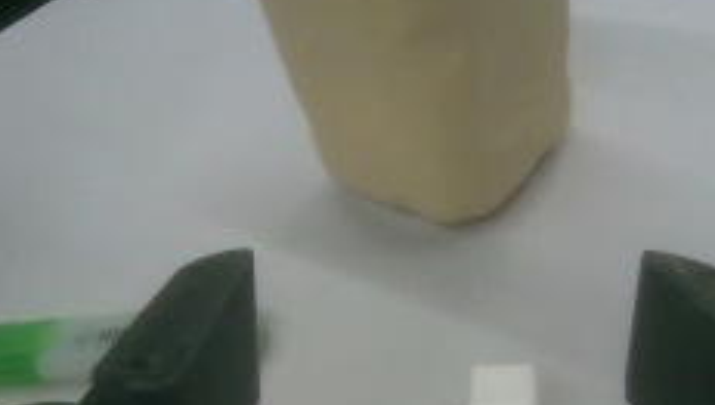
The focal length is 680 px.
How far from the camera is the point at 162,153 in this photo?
1.116 ft

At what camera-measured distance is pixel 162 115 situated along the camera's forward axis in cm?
36.7

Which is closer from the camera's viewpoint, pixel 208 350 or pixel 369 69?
pixel 208 350

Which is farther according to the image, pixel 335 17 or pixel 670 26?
pixel 670 26

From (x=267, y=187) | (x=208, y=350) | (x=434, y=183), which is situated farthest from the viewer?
(x=267, y=187)

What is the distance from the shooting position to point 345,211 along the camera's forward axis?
274 mm

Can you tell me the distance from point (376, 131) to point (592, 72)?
0.412 feet

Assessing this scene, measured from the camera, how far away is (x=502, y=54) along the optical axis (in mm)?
210

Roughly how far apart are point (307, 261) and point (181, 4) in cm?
28.0

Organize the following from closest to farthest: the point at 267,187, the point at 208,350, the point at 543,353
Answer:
the point at 208,350 → the point at 543,353 → the point at 267,187

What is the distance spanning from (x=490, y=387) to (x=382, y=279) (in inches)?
2.93

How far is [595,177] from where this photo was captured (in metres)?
0.25

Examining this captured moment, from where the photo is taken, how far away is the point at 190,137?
34.3cm

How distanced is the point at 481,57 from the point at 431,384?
10.0 cm

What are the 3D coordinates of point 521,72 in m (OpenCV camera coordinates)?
(0.053, -0.042, 0.220)

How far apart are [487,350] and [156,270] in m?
0.14

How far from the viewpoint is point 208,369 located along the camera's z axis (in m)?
0.08

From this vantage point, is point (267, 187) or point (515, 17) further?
point (267, 187)

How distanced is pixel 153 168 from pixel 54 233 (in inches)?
2.12

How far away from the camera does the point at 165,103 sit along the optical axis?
0.38 meters

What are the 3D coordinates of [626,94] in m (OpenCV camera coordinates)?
(0.114, -0.046, 0.285)

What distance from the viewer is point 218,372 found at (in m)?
0.08

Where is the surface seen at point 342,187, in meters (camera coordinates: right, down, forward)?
(-0.006, -0.006, 0.286)
